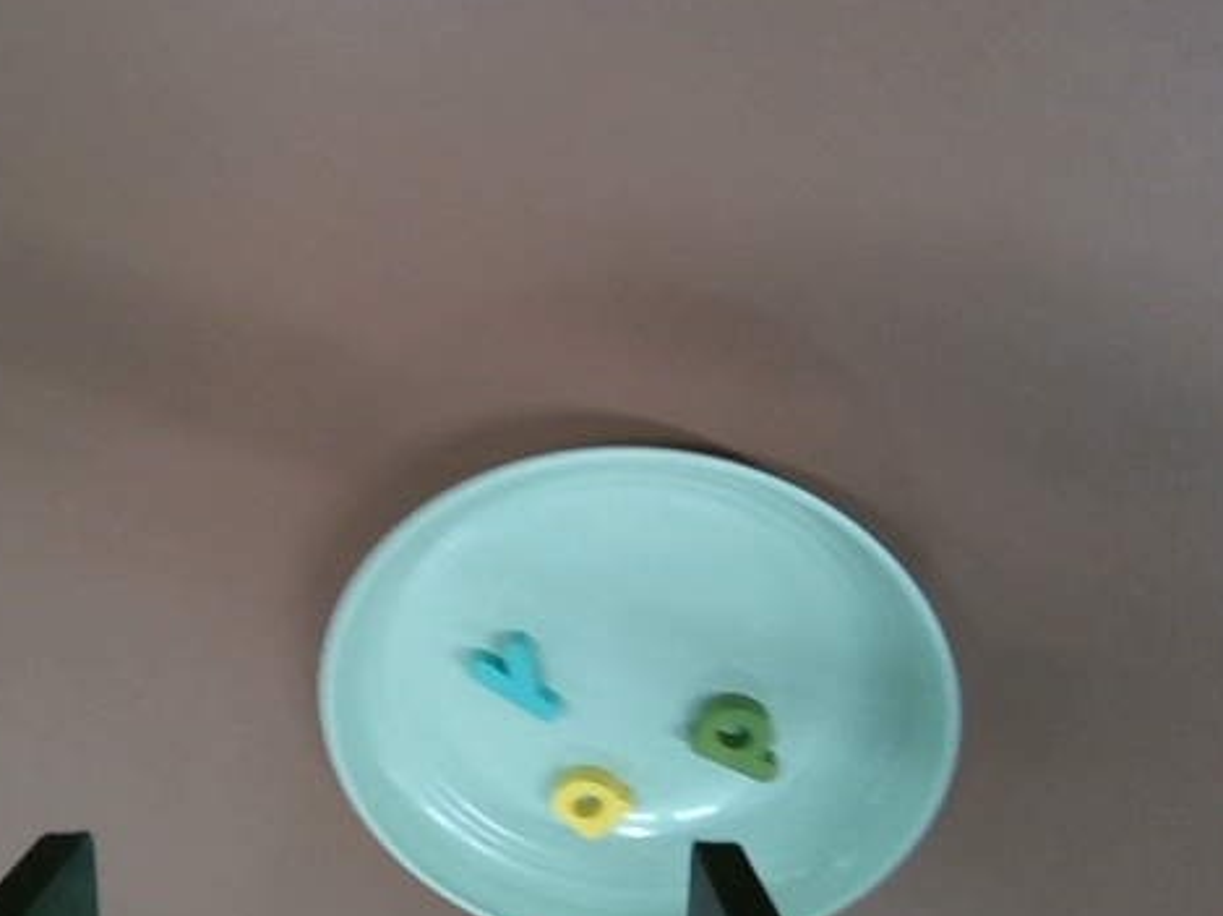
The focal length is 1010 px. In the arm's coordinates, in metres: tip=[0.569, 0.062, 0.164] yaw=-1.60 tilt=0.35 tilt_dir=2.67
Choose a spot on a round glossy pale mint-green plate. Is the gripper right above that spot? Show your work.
Round glossy pale mint-green plate: pixel (674, 580)
Spot straight below the gripper: (503, 485)
Error right in the picture ≈ 0.053 m
Error up in the picture ≈ -0.034 m
Picture right, in the arm's axes = (cos(yaw), sin(yaw)) = (cos(-1.60), sin(-1.60)) = (-0.029, -1.000)
Picture up, in the arm's axes = (-sin(yaw), cos(yaw)) = (1.000, -0.029)
Move = error right × picture right + error up × picture up = 0.053 × (-0.029, -1.000) + (-0.034) × (1.000, -0.029) = (-0.036, -0.052) m
Target = tip + move = (0.569, 0.062) + (-0.036, -0.052) = (0.533, 0.010) m
Length of the move = √((-0.036)² + (-0.052)²) = 0.063 m
Lined up (within 0.02 m)? 0.063 ≥ 0.02, so no
